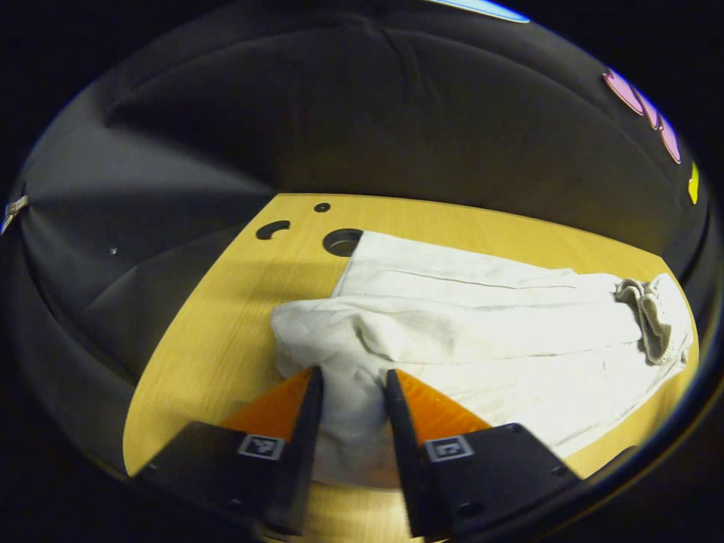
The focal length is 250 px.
The trousers @ <479, 324> sits 14.0cm from the camera.
Looking at pixel <174, 351> and the tabletop @ <304, 264>, the camera sits closer to pixel <174, 351>.
Of pixel <364, 403> and pixel <516, 237>, the shallower in depth is pixel <364, 403>.
